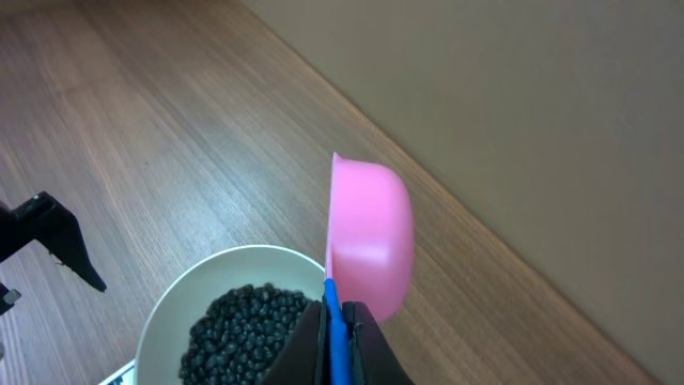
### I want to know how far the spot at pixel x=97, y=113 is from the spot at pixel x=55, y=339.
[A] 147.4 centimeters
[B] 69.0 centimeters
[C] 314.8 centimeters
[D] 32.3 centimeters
D

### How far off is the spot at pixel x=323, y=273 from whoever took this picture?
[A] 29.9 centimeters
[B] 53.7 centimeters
A

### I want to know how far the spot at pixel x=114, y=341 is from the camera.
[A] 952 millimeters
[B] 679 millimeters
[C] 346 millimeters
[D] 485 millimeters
C

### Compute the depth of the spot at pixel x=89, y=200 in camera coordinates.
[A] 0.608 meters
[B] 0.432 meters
B

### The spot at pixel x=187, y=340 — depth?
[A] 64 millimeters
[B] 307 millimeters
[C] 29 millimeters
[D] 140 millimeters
B

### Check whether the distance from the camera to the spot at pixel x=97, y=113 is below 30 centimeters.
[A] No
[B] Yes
A

